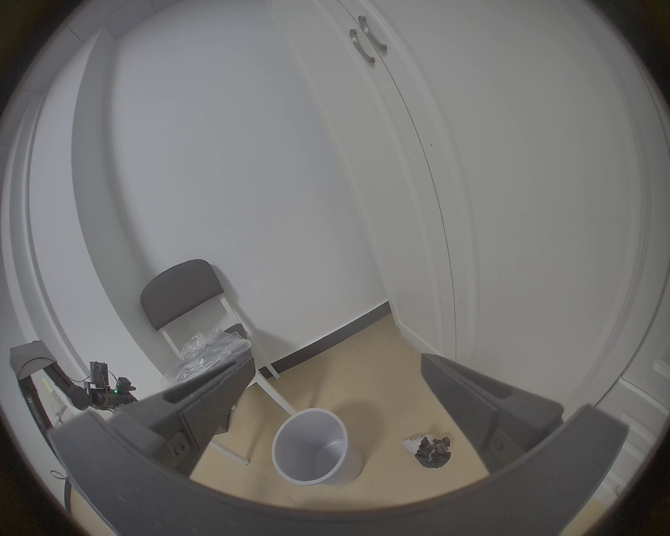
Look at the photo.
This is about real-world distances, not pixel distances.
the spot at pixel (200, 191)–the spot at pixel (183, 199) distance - 89 mm
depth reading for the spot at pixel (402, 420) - 515 mm
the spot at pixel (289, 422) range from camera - 442 mm
